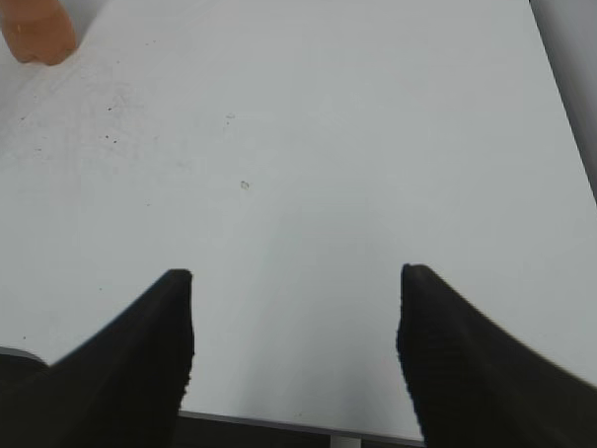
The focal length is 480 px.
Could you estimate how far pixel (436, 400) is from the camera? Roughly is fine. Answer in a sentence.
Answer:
In camera coordinates, pixel (436, 400) has a depth of 10cm.
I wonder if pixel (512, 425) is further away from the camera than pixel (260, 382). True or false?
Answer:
False
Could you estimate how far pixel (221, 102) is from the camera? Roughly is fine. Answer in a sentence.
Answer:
The z-distance from the camera to pixel (221, 102) is 47cm.
